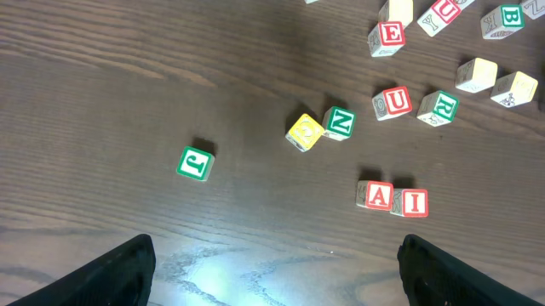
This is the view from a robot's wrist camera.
> How far to the side of the end effector does the green-faced wooden cube at pixel x=197, y=160 lie (cm)?
Left by 8.0 cm.
> Robot, how far forward along the approach axis is the green-faced wooden cube at pixel x=197, y=160 from your fingertips (cm)?
18.6 cm.
